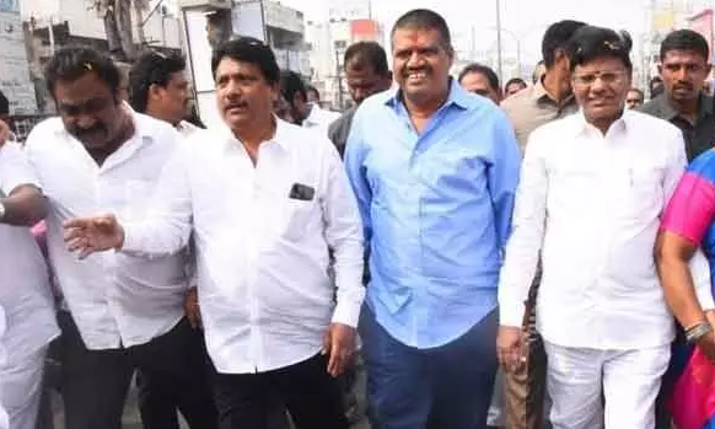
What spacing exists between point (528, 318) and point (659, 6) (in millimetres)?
66858

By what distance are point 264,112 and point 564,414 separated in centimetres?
155

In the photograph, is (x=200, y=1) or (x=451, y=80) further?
(x=200, y=1)

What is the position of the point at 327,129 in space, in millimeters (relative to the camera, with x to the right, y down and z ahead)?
(-163, -471, 4278)

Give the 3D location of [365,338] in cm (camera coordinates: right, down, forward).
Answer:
(3, 48, 296)

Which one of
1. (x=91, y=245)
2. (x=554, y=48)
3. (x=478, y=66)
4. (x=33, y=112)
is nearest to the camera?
(x=91, y=245)

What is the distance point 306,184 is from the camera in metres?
2.68

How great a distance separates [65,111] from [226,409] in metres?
1.14

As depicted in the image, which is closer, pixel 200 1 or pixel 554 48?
pixel 554 48

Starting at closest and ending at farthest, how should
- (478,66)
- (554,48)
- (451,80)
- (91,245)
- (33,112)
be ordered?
1. (91,245)
2. (451,80)
3. (554,48)
4. (478,66)
5. (33,112)

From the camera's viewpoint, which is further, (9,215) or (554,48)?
(554,48)

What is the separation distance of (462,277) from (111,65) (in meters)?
1.41

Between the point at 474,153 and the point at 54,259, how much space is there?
152 centimetres

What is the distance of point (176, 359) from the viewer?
112 inches

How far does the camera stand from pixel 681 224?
8.18ft

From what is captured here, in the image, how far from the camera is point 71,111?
8.43 ft

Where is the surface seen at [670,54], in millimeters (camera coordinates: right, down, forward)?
(1460, -746, 3503)

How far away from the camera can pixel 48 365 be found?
2979 millimetres

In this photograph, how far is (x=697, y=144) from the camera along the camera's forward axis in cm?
351

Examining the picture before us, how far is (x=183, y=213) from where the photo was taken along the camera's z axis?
2.70 meters

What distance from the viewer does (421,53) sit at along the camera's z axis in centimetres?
276

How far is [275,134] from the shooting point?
271cm

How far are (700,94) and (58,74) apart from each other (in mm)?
2793
